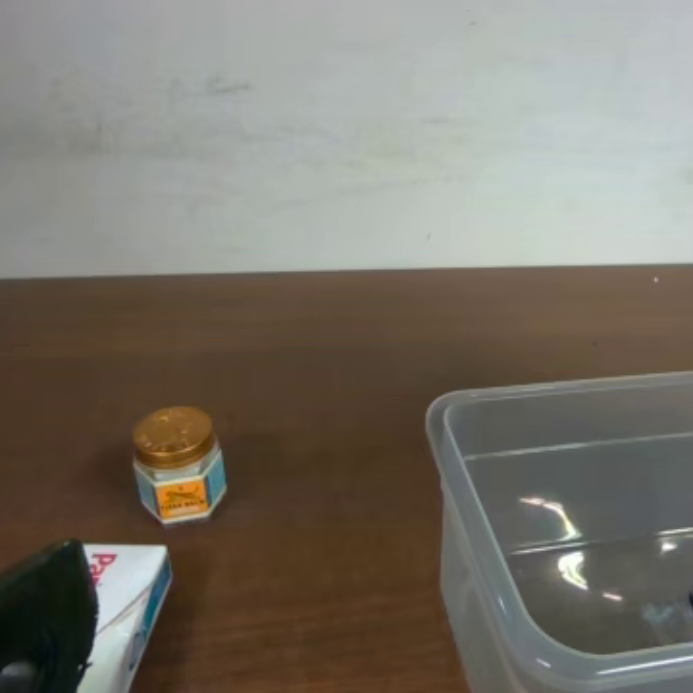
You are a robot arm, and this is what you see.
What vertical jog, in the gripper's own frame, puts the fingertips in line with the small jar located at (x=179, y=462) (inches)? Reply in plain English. In the tool frame, the vertical correction needed to align with the small jar located at (x=179, y=462) is 4.4 in down.
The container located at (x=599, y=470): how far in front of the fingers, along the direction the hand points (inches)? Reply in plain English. Around 6.7 in forward.
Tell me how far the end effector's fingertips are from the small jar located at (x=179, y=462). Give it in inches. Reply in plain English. Estimated at 9.3 in.
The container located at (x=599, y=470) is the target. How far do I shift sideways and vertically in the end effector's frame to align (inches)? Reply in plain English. The in-plane displacement from the gripper axis to the container located at (x=599, y=470) amounts to 3.7 in to the right and 4.4 in down.
